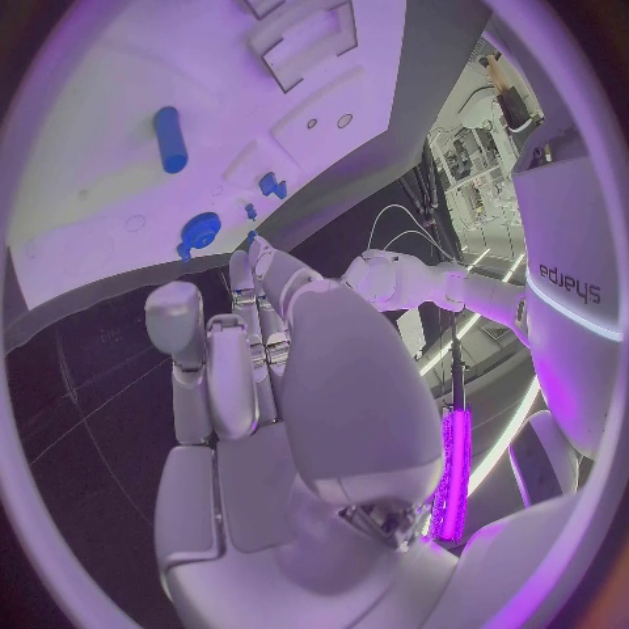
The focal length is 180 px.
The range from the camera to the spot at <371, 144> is 10.4 inches.
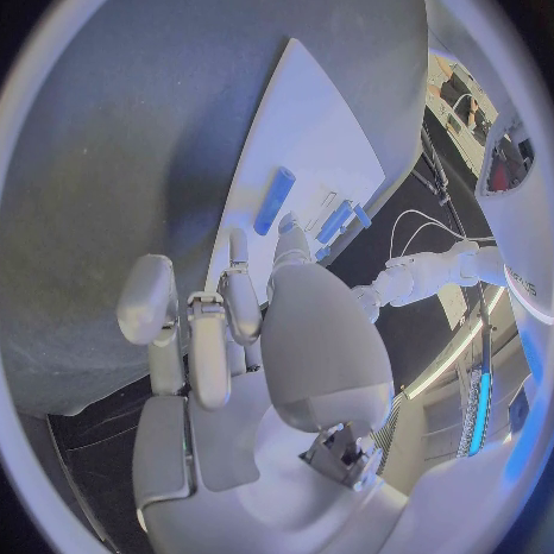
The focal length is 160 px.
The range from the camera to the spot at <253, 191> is 4.4 inches.
